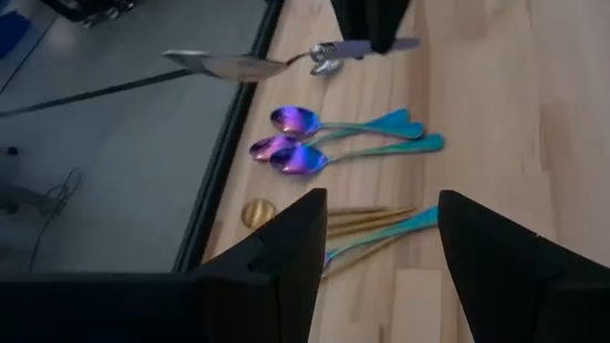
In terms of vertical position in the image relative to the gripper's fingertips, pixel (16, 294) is further down.
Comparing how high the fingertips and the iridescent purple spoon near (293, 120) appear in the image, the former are lower.
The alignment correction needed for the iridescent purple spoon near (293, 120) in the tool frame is 3.6 in left and 2.7 in down.
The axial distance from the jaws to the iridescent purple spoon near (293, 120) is 13.7 in.
